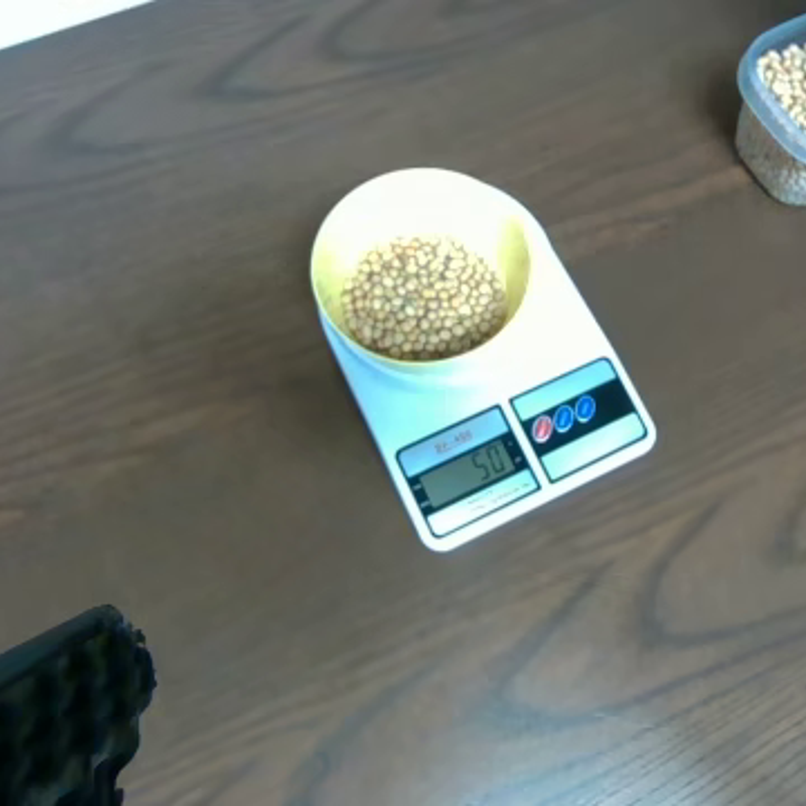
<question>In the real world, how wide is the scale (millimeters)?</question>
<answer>Probably around 149 mm.</answer>
